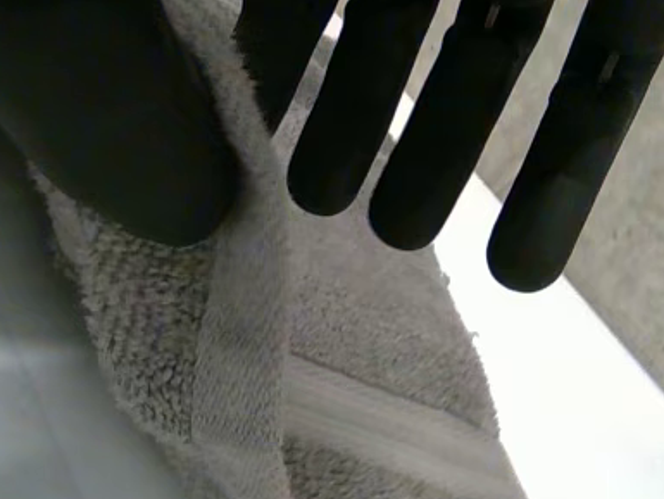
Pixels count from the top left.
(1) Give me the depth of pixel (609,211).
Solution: 24.1 inches
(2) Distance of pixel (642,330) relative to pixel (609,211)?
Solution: 4.3 inches
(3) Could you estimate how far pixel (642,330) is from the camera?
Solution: 23.4 inches
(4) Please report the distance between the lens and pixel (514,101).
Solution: 26.1 inches
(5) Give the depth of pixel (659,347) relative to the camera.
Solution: 23.1 inches
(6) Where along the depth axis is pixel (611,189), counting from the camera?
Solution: 24.1 inches
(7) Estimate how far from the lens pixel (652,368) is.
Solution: 23.2 inches
